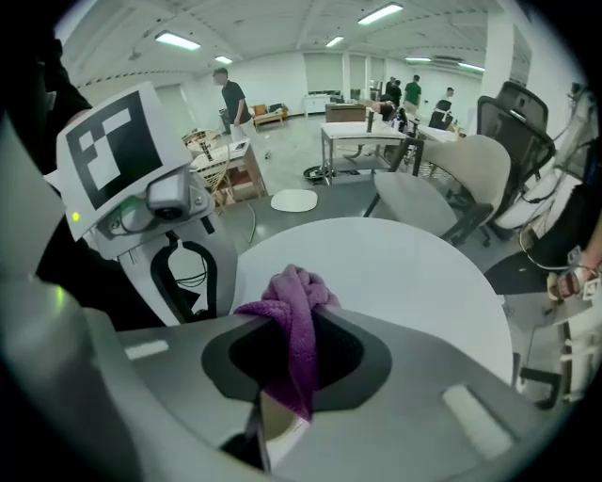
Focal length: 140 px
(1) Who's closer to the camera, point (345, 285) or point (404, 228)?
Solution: point (345, 285)
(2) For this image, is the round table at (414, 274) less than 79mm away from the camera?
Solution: No.
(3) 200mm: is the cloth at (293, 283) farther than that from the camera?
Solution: No.
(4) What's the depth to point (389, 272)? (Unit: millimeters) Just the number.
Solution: 163
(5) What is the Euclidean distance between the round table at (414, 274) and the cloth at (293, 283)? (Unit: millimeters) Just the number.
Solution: 163
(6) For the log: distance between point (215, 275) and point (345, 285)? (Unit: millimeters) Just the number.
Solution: 141
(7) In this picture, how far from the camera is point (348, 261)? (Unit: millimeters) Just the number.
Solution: 182
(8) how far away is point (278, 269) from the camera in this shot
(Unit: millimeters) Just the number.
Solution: 189
